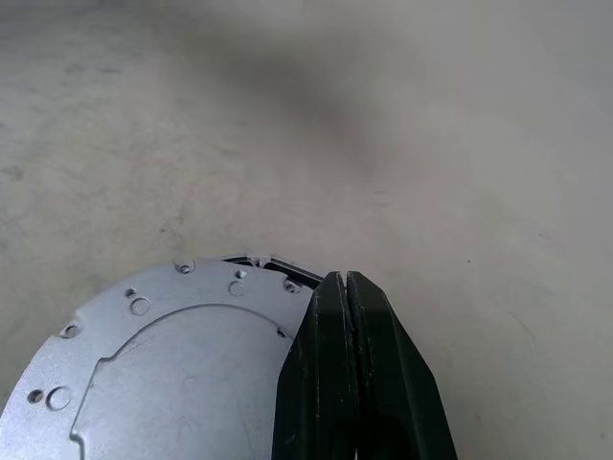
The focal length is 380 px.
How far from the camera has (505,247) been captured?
18.0 cm

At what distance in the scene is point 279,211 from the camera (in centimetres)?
17.2

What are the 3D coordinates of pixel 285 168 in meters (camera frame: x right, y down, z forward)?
(-0.007, -0.030, 0.186)

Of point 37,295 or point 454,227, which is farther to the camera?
point 454,227

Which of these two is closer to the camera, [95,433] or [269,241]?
[95,433]

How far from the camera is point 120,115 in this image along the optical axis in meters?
0.191

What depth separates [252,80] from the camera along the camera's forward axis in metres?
0.221

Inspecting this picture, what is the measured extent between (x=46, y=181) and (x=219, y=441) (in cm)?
14.2

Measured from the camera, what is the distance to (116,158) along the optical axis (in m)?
0.175

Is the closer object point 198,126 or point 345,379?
point 345,379

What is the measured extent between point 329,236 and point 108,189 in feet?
0.327

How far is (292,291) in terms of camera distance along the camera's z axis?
10.8 centimetres

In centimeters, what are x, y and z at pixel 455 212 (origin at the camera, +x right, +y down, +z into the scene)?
(7.7, -0.9, 18.9)

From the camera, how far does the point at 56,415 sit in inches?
3.11

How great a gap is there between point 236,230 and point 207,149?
0.161 ft

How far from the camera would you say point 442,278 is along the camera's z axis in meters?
0.164

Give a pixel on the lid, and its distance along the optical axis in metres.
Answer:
(171, 382), 0.085 metres
